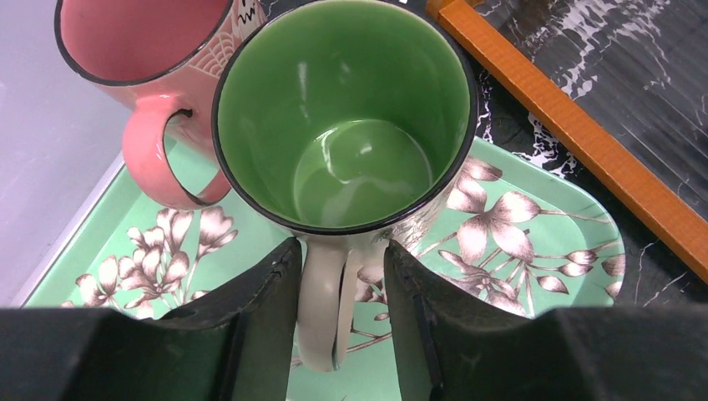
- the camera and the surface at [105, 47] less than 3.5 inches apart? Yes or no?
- No
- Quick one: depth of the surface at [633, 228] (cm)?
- About 21.6 centimeters
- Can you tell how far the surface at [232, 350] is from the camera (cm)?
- About 6.3 centimeters
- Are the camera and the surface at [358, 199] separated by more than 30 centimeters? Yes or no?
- No
